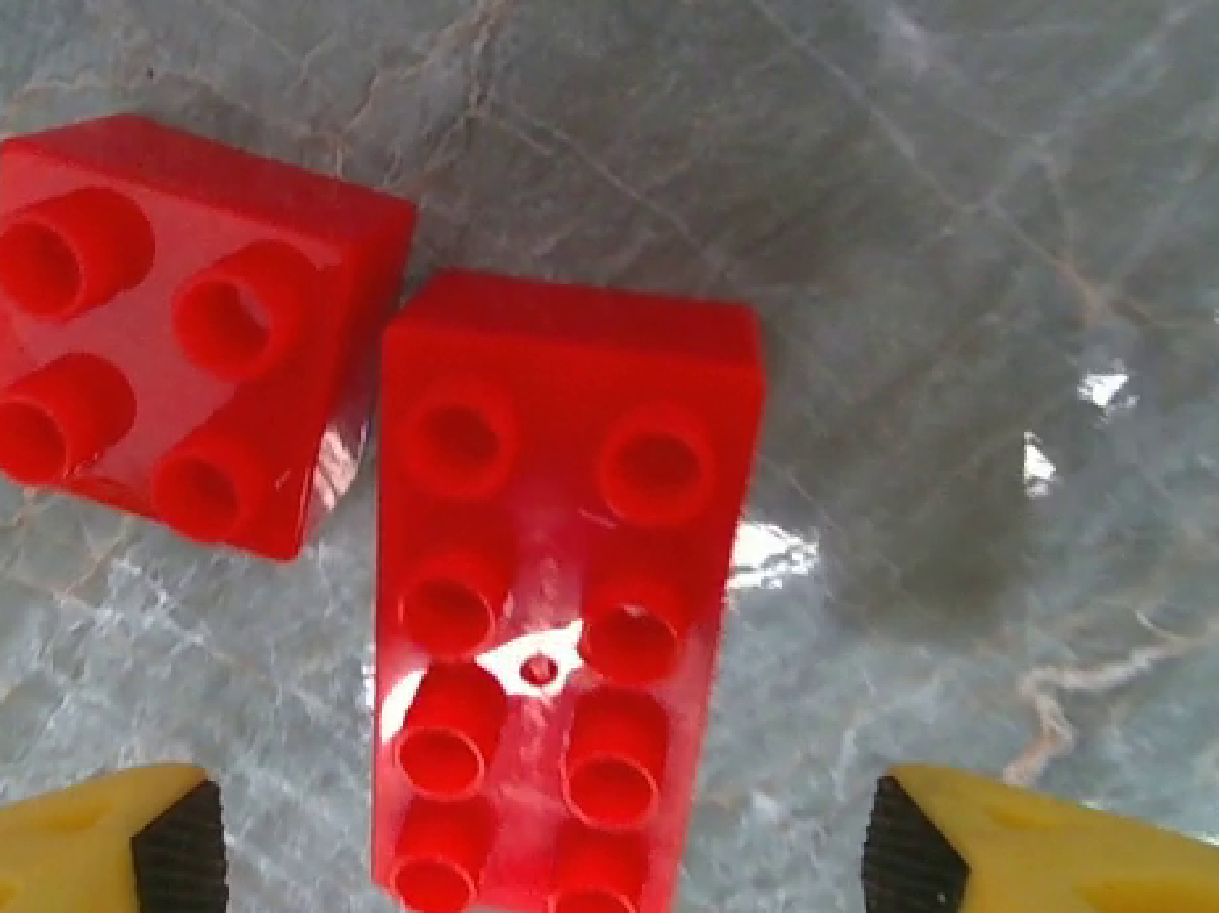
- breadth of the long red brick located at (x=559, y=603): 3.1 cm
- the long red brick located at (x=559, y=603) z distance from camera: 9.3 cm
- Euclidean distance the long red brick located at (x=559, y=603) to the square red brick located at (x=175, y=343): 4.1 cm
